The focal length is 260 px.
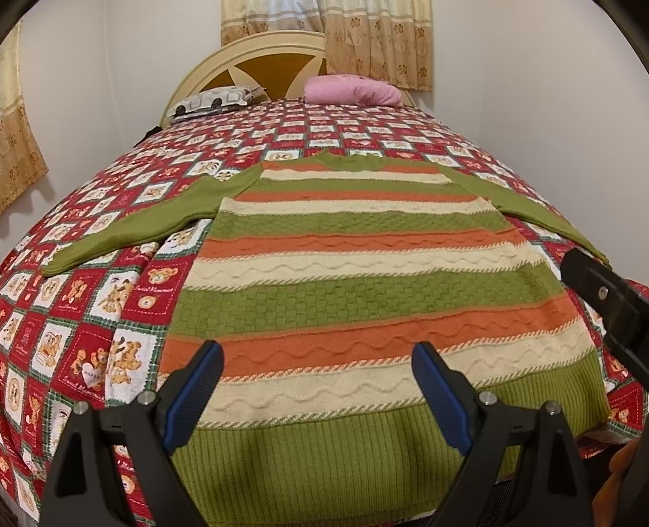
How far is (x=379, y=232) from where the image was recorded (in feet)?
0.93

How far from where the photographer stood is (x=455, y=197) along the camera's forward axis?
36.5 cm

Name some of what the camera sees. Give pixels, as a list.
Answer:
- bedspread (80, 324)

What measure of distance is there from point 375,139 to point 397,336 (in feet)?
2.04

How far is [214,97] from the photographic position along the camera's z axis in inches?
47.66

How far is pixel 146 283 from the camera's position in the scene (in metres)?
0.24

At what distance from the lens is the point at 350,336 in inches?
7.39

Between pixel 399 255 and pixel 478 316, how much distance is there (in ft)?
0.32

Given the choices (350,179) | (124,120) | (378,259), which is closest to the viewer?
(378,259)

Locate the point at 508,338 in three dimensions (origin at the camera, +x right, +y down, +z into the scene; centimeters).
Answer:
(16.0, 6.2, 17.8)

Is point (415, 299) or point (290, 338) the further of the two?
point (415, 299)

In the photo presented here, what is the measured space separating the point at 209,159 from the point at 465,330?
0.62m

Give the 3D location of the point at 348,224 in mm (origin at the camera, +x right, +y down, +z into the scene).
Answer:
(27, -45, 295)

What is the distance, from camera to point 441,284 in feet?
0.73

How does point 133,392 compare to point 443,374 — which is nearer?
point 443,374

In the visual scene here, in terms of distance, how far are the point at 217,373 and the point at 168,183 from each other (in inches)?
20.03

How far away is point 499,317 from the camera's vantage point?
0.19m

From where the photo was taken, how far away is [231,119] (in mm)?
1027
